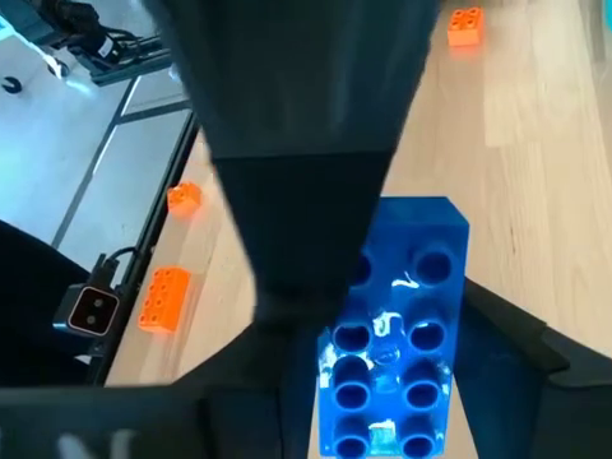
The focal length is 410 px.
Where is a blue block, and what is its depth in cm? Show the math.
Pixel: (392, 338)
Endpoints: (337, 322), (456, 336)
Span in pixels = sqrt((456 - 337)**2 + (336 - 322)**2) = 120 px
Real span ~ 2.6 cm
Distance from the camera = focal length * real span / span in pixels = 410 * 2.6 / 120 = 8.9 cm
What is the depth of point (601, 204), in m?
0.318
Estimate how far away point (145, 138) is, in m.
2.232
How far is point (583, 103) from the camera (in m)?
0.365
